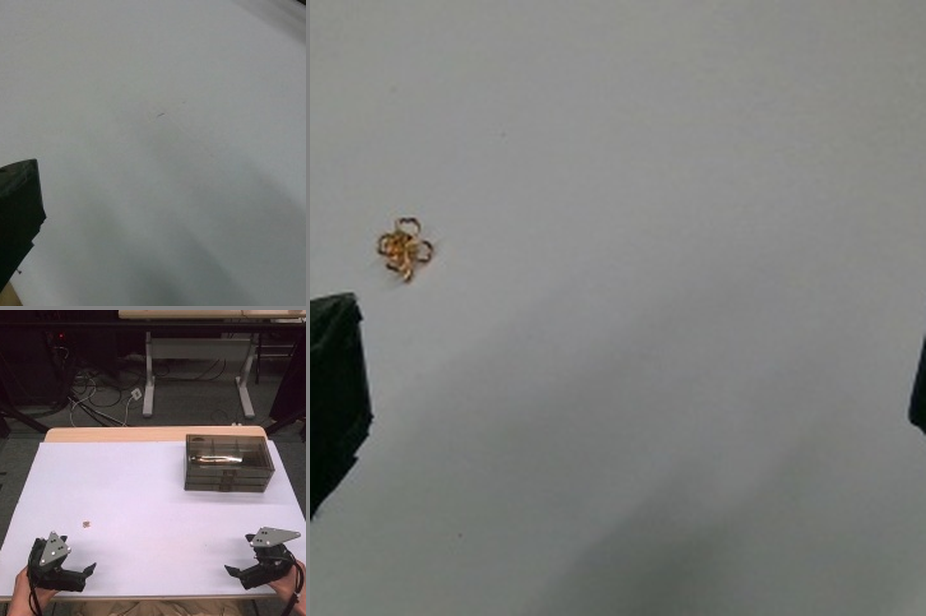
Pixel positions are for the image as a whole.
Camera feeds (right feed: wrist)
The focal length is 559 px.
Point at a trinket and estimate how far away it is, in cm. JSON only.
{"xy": [403, 250], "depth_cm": 19.8}
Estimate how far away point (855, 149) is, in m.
0.20
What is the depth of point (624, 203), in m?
0.20
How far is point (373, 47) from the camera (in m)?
0.26
